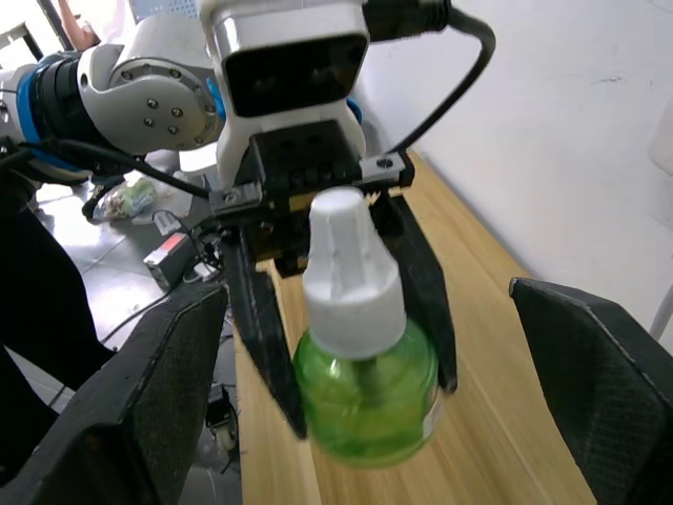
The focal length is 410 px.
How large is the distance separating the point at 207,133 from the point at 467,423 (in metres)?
0.261

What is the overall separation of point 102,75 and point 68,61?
25mm

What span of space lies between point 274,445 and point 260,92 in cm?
26.4

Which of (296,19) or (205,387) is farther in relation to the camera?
(296,19)

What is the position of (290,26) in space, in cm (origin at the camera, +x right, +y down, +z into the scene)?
(-1.3, -6.1, 11.1)

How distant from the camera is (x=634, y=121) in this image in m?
0.245

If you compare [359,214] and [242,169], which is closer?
[359,214]

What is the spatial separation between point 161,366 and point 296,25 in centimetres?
9.3

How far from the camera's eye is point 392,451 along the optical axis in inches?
4.43

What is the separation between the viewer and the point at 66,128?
225 mm

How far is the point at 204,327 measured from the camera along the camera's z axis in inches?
3.42

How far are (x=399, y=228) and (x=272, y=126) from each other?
2.38 inches

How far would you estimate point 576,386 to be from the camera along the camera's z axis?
7.7 centimetres

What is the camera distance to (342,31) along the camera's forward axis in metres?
0.113

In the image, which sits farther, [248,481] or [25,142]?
[248,481]

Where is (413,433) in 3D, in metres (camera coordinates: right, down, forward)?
(0.021, 0.050, 0.113)

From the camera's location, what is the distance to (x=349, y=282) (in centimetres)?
9.5

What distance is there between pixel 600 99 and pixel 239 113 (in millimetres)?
247

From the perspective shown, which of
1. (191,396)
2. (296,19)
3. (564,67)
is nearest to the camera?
(191,396)

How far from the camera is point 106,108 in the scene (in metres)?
0.215

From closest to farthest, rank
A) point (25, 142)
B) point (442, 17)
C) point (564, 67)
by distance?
point (442, 17)
point (25, 142)
point (564, 67)

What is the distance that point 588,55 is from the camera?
0.266m

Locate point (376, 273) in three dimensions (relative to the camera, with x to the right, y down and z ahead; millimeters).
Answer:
(9, 5, 96)
